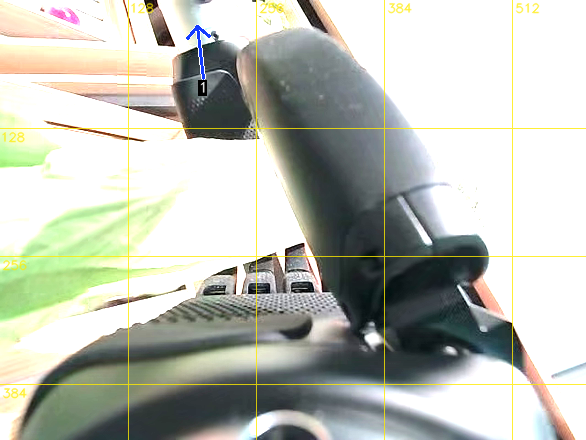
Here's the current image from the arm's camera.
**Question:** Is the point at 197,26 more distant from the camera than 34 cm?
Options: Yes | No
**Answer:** No

